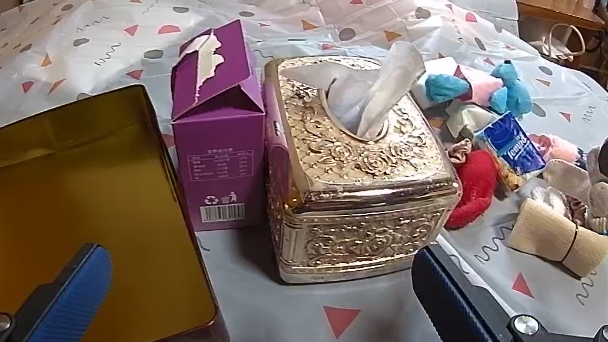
From the purple tissue carton seen at (220, 134) to the empty gold tin seen at (52, 216) it is 21 cm.
Side to side, the width of the purple tissue carton seen at (220, 134) is about 6 cm.
The distance from the camera to the ornate gold tissue box seen at (352, 181) is 20 cm.
A ruler laid along the purple tissue carton seen at (220, 134) would read about 16 cm.
The empty gold tin seen at (52, 216) sits 30 cm from the camera.
The purple tissue carton seen at (220, 134) has a depth from the camera of 23 cm.
